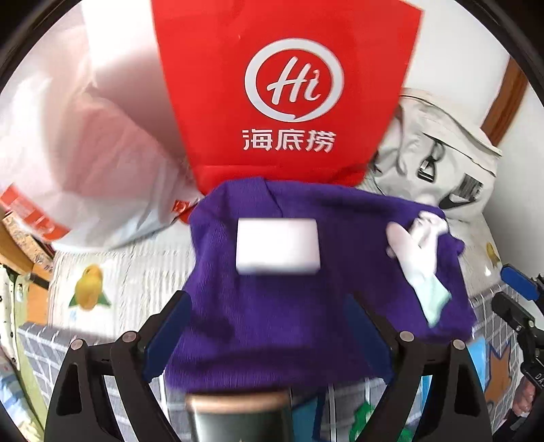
**Estimate how far from the lens the white glove @ (418, 251) is.**
7.5 in

**Can you tell how far the white sponge block @ (278, 247) is from the camera?**
7.8 in

**Could you estimate how far the spot at pixel (322, 230) is from the camera?**
9.7 in

**Camera-to-purple cloth @ (272, 323) range?**
7.6 in

**Is the spot at pixel (394, 211) nearer the camera than the spot at pixel (123, 275) is? Write 1 for yes and 0 for no.**
0

**In this picture, how far from the camera is the spot at pixel (417, 171)?**
8.9 in

**What's the distance between the white glove @ (418, 251) and the white sponge block @ (278, 247)?**
6.2 in

**Along the viewing direction, how far away is the spot at pixel (434, 190)?**
9.1 in

